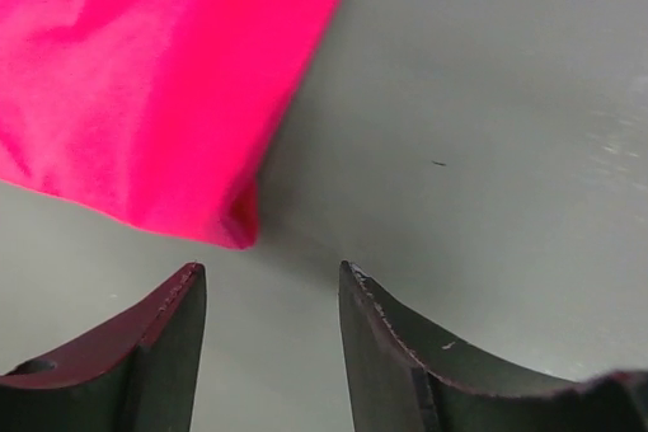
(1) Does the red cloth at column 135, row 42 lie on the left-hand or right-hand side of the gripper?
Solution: Left.
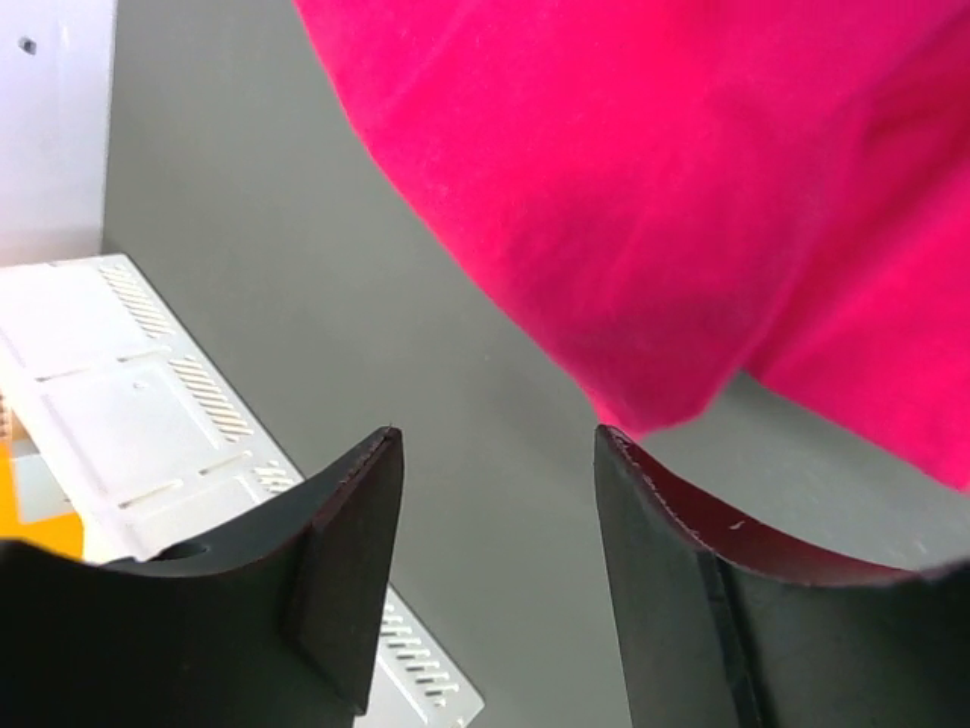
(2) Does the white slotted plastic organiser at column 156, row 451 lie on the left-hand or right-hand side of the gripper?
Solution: Left.
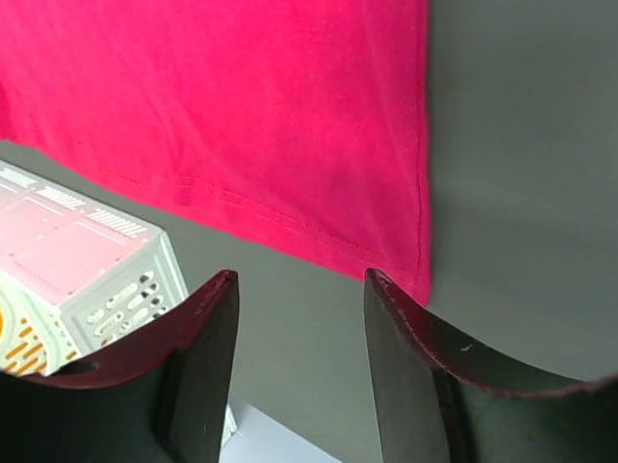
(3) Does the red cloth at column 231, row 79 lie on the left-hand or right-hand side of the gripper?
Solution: Left.
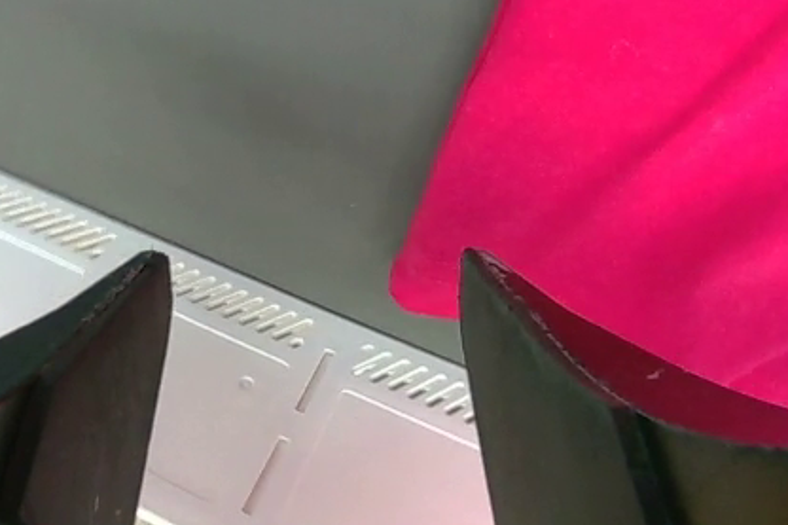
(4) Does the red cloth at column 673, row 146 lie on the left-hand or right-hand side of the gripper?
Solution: Right.
